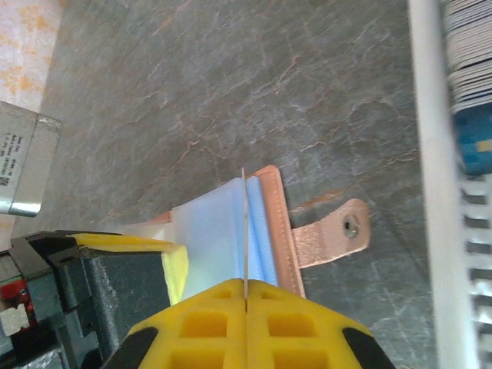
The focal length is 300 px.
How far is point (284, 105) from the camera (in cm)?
19.4
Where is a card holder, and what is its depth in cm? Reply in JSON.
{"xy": [277, 223], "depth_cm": 17.8}
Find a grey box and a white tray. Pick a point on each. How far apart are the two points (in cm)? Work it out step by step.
Grey box: pixel (23, 154), depth ≈ 11.8 cm
White tray: pixel (427, 154), depth ≈ 9.8 cm
Difference across the image ≈ 14.8 cm
Depth difference = 11.8 − 9.8 = 2.0 cm
Straight-line distance = √(difference across the image² + depth difference²) = √(14.8² + 2.0²) = 14.9 cm
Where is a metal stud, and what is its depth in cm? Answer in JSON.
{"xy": [350, 227], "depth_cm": 15.1}
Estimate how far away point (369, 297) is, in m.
0.139
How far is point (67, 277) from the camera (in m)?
0.128
